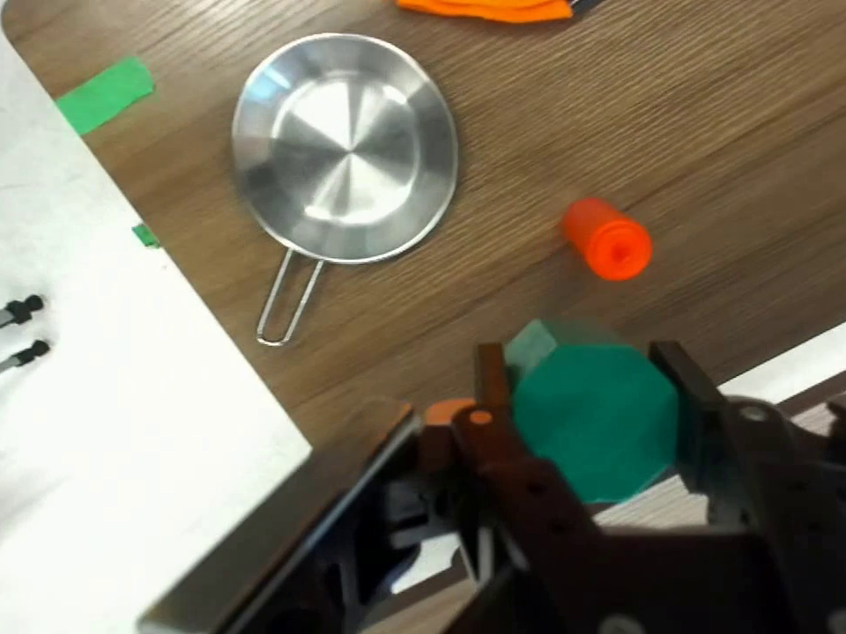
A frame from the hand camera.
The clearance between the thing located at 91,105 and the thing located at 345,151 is 2.2 in.
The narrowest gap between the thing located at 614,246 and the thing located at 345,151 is 2.8 in.
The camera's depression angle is 73 deg.
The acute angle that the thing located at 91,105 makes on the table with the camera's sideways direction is 31 deg.
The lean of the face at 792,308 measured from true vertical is 90 deg.
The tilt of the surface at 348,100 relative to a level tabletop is 5 deg.
